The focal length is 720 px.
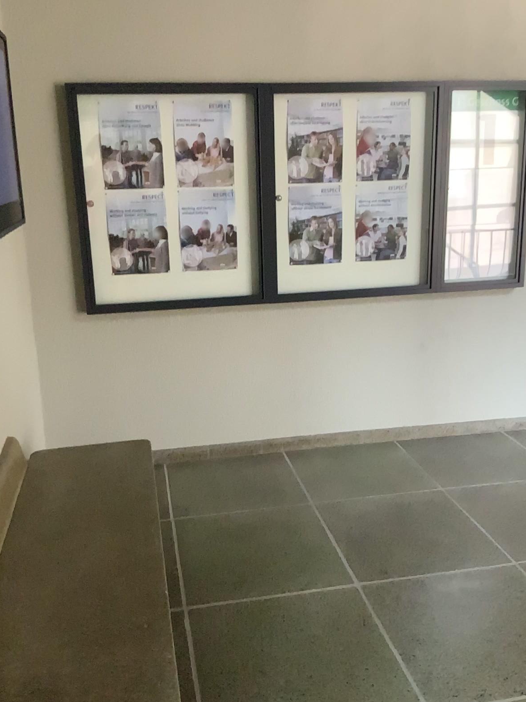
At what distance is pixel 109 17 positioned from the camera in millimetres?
3406

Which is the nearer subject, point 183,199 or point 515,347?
point 183,199

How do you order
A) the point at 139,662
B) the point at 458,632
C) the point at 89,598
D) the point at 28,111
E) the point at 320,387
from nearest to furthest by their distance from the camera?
1. the point at 139,662
2. the point at 89,598
3. the point at 458,632
4. the point at 28,111
5. the point at 320,387

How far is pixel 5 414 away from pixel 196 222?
1508 mm

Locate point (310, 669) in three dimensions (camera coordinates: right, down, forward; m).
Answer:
(0.16, 1.04, 2.36)

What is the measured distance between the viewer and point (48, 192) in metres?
3.54

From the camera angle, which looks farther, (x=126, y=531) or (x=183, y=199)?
(x=183, y=199)

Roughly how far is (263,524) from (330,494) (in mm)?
441

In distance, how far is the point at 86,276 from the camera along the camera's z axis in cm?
367

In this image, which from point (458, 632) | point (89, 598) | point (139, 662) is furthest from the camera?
point (458, 632)

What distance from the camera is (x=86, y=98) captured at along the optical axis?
3.46 meters

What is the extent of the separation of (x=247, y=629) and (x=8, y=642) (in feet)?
3.22

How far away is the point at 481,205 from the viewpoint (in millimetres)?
4015

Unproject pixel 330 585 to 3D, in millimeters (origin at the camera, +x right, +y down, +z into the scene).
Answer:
(266, 918, 2827)

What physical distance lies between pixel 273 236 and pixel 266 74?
0.82 meters

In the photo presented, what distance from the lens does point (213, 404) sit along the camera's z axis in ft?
13.2

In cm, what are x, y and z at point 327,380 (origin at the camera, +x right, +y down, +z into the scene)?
(37, 17, 412)

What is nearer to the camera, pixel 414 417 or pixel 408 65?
pixel 408 65

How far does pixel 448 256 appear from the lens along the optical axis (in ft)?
13.2

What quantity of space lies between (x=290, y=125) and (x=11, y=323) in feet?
5.72

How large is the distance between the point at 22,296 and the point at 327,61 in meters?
1.94

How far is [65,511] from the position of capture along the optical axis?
2489 mm

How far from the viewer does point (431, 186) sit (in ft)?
12.7
